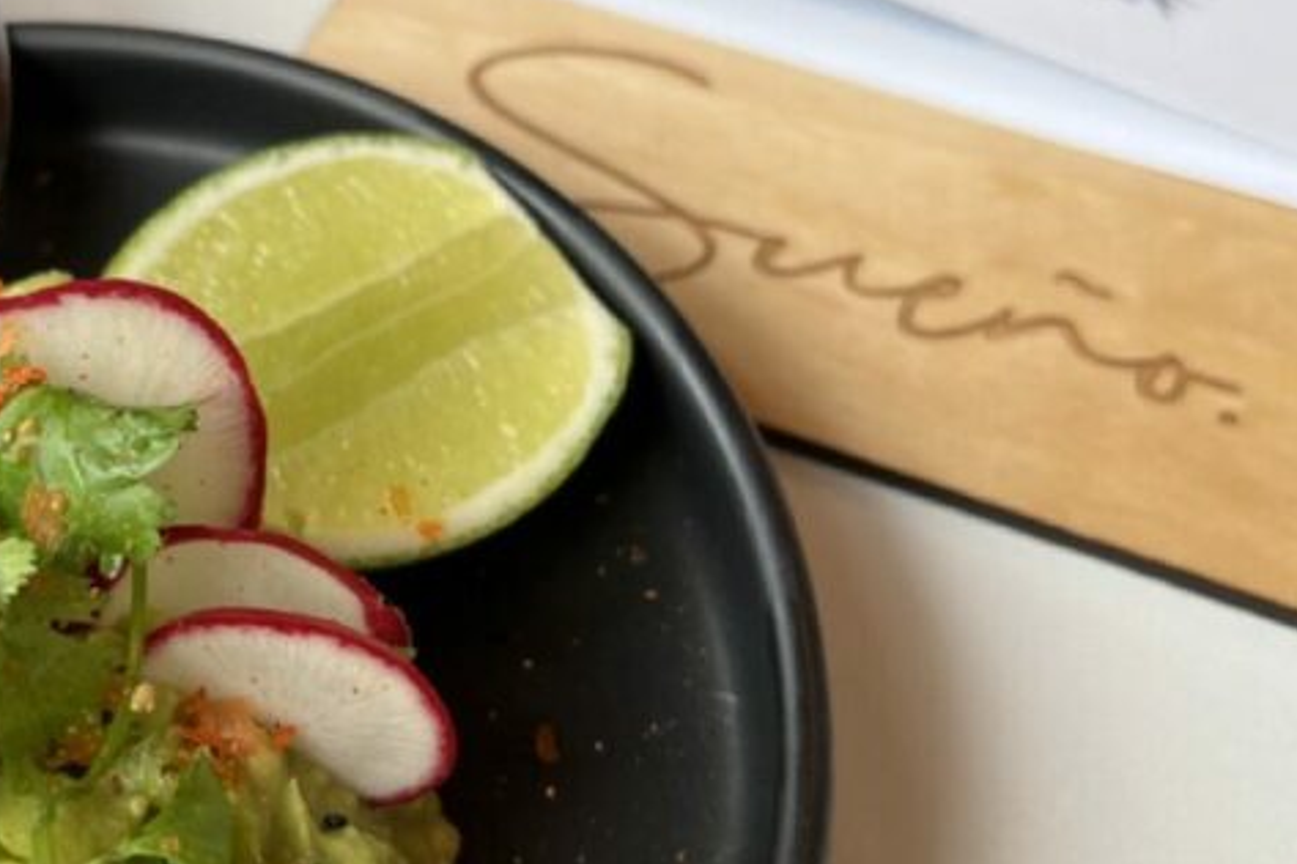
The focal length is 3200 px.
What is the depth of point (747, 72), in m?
0.364
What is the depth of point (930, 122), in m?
0.356
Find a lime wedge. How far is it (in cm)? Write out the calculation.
Pixel: (393, 338)
Opposite edges: (217, 174), (552, 486)
Size in pixels = √((552 - 217)² + (486 - 174)²) = 458 px
Physical size ≈ 4.6 cm
Distance = focal length · physical size / size in pixels = 3200 · 4.6 / 458 = 32.1 cm
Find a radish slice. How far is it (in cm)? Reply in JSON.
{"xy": [86, 360], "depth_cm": 29.1}
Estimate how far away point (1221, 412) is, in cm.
33.1
